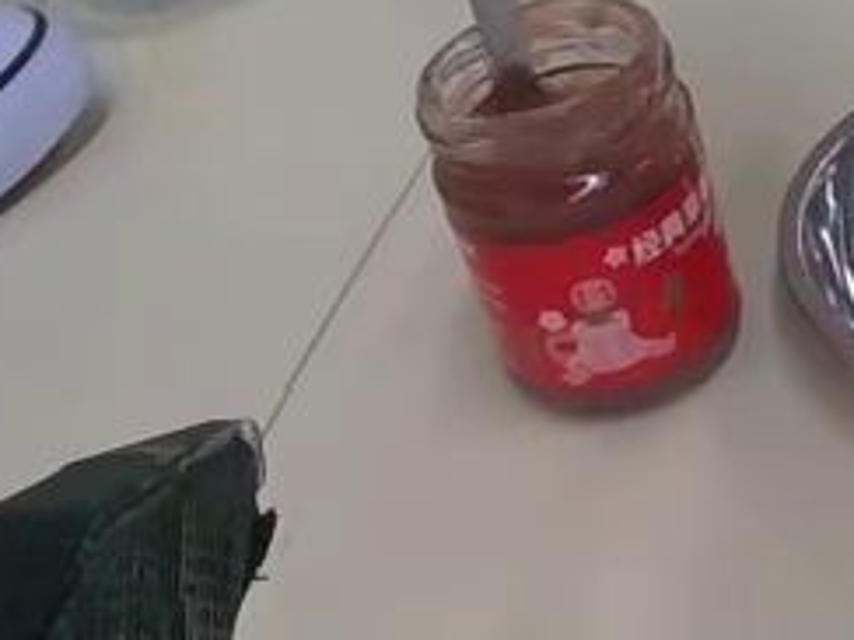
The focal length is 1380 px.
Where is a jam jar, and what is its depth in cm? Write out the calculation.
Pixel: (568, 155)
Opposite edges: (518, 22), (661, 398)
Size in pixels = sqrt((661 - 518)^2 + (398 - 22)^2) = 402 px
Physical size: about 8.9 cm
Distance = focal length * physical size / size in pixels = 1380 * 8.9 / 402 = 30.6 cm
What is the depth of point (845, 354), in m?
0.286
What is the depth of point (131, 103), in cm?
52.3
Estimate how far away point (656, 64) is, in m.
0.282
